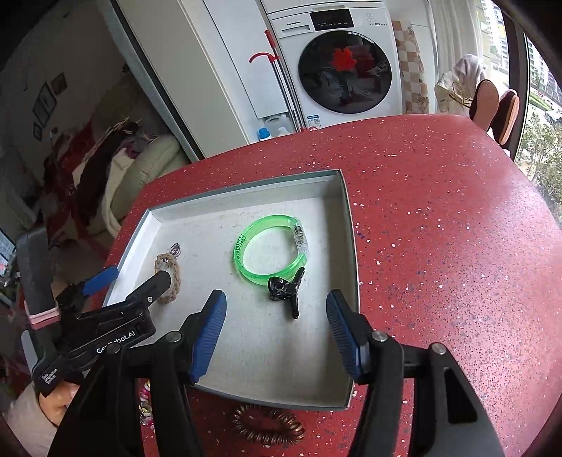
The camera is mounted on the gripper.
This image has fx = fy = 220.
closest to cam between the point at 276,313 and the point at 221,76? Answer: the point at 276,313
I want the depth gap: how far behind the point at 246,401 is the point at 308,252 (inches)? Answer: 3.4 inches
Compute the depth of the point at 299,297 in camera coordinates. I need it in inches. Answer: 7.1 inches
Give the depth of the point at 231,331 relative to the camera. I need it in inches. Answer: 7.1 inches
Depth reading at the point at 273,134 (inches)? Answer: 46.6 inches
